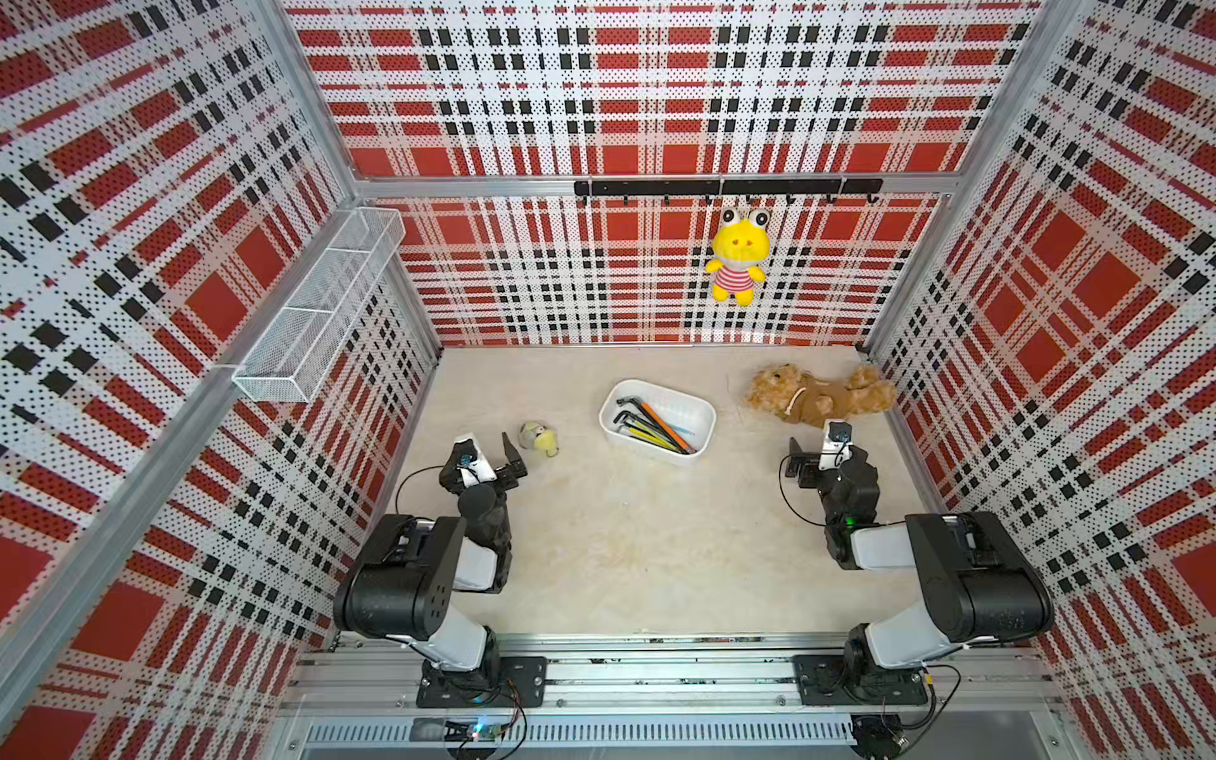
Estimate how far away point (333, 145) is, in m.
0.84
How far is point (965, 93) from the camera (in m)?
0.81
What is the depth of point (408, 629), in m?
0.45
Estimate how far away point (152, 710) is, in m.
0.55
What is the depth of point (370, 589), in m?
0.46
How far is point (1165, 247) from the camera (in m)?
0.58
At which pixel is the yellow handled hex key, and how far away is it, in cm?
(637, 432), 106.0 cm
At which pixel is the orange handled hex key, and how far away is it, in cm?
(646, 407), 109.1 cm
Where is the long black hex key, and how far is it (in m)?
(655, 430), 1.057 m
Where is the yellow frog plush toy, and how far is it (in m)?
(741, 240), 0.931 m
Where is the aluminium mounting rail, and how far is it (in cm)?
(603, 695), 74.1 cm
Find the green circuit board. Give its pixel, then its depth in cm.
(453, 730), 73.0 cm
